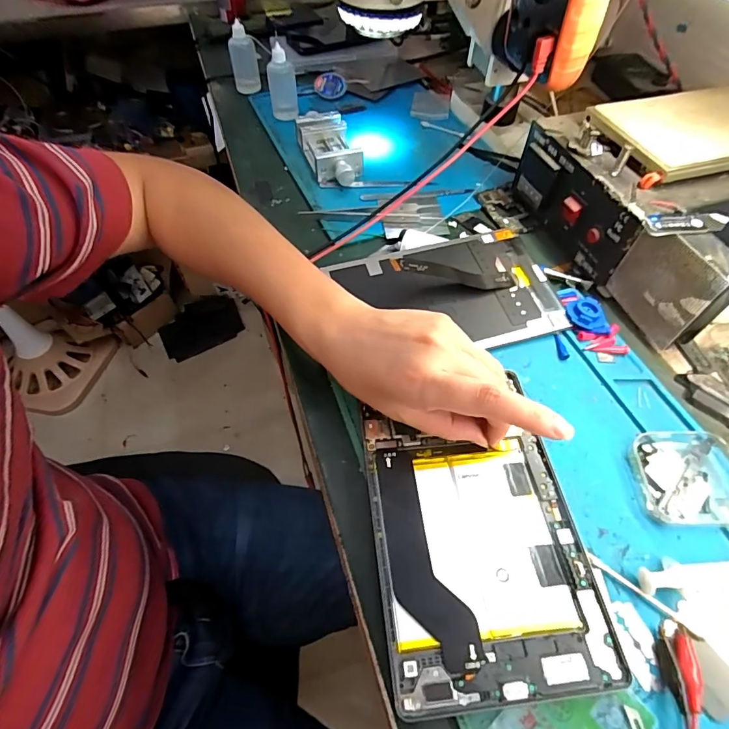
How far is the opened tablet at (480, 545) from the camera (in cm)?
28.0
